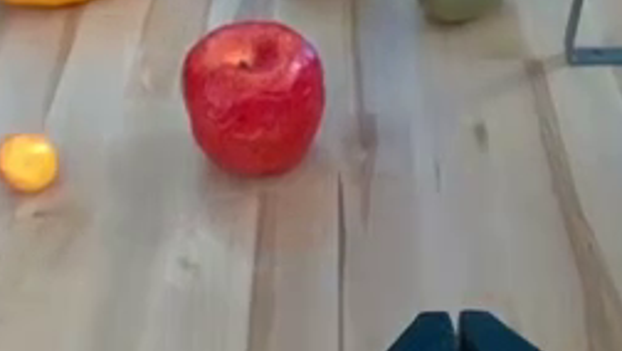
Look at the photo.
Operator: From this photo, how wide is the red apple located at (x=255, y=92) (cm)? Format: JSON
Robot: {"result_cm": 7.0}
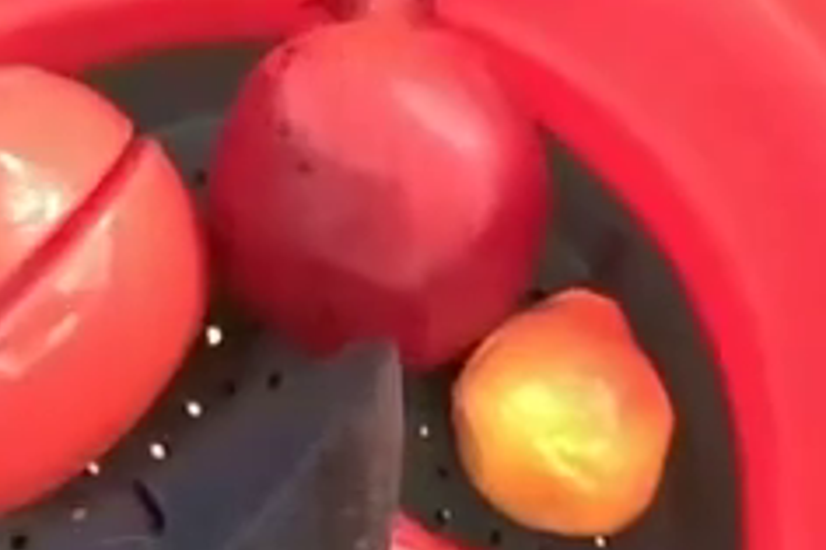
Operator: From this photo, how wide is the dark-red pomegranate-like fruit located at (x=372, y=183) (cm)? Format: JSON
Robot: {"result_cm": 4.5}
